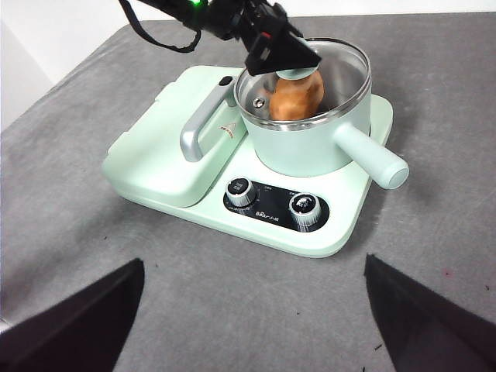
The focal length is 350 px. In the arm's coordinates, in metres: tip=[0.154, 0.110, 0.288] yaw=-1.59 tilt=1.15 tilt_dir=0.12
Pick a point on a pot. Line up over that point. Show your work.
Pot: pixel (312, 146)
Going straight down, the gripper lands: below the image
Gap right in the image ≈ 0.019 m
Gap up in the image ≈ 0.232 m
Image right, in the arm's axes = (cos(yaw), sin(yaw)) = (cos(-1.59), sin(-1.59)) = (-0.019, -1.000)
Image up, in the arm's axes = (-sin(yaw), cos(yaw)) = (1.000, -0.019)
Move = gap right × image right + gap up × image up = 0.019 × (-0.019, -1.000) + 0.232 × (1.000, -0.019) = (0.232, -0.023) m
New position = tip + move = (0.154, 0.110) + (0.232, -0.023) = (0.386, 0.087) m
Length of the move = √(0.232² + (-0.023)²) = 0.233 m
Lined up to begin with (within 0.02 m)? 0.233 ≥ 0.02, so no
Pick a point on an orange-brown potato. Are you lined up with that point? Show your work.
Orange-brown potato: pixel (297, 98)
Going straight down, the gripper lands: below the image
Gap right in the image ≈ 0.011 m
Gap up in the image ≈ 0.290 m
Image right, in the arm's axes = (cos(yaw), sin(yaw)) = (cos(-1.59), sin(-1.59)) = (-0.019, -1.000)
Image up, in the arm's axes = (-sin(yaw), cos(yaw)) = (1.000, -0.019)
Move = gap right × image right + gap up × image up = 0.011 × (-0.019, -1.000) + 0.290 × (1.000, -0.019) = (0.290, -0.017) m
New position = tip + move = (0.154, 0.110) + (0.290, -0.017) = (0.444, 0.093) m
Length of the move = √(0.290² + (-0.017)²) = 0.290 m
Lined up (within 0.02 m)? 0.290 ≥ 0.02, so no
